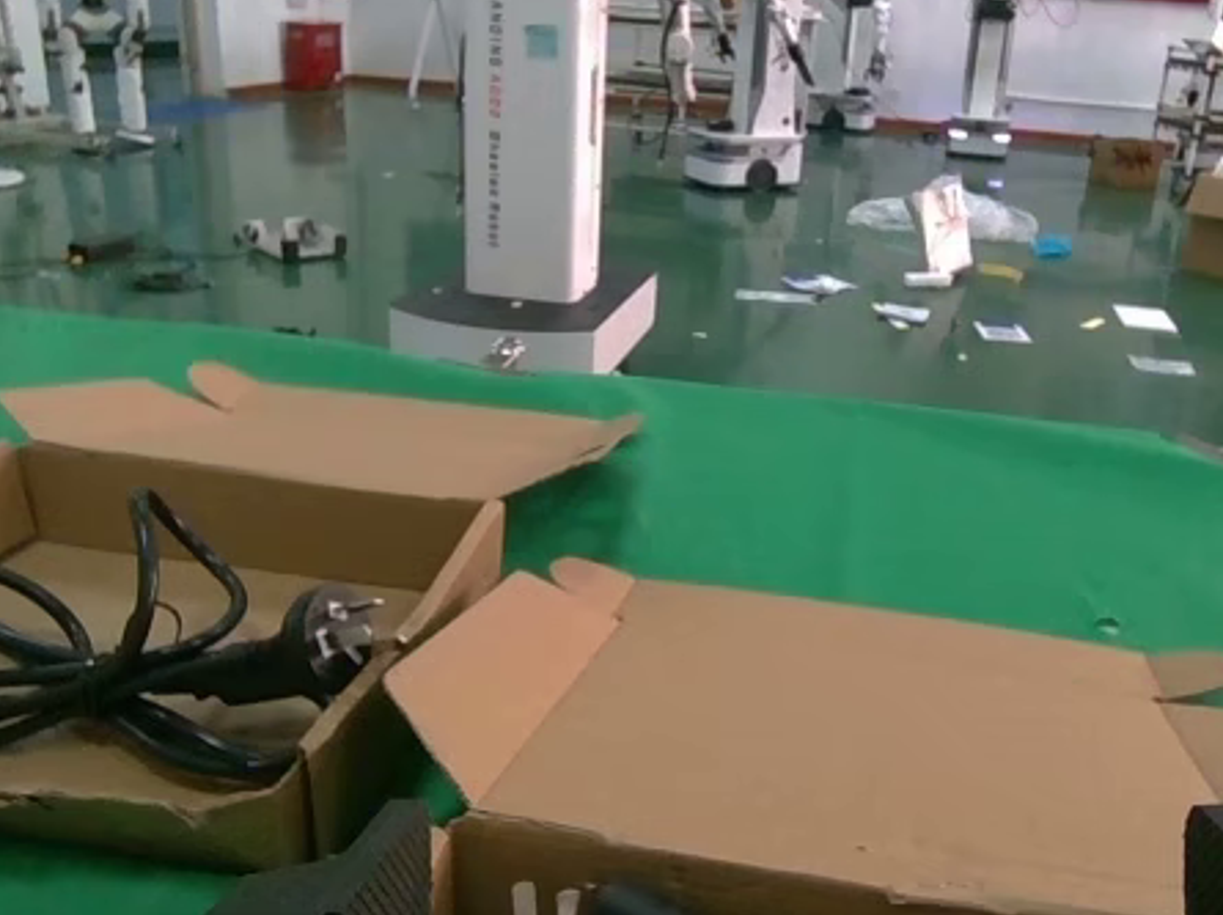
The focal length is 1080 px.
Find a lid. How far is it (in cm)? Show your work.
Location: (339, 438)
Opposite edges: (7, 391), (585, 463)
Apparent span = sqrt((585 - 7)^2 + (463 - 391)^2) = 582 px
True span: about 30.8 cm
Distance = focal length * true span / apparent span = 1080 * 30.8 / 582 = 57.2 cm
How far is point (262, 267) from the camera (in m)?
3.89
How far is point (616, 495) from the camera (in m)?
0.62
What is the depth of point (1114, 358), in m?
3.47
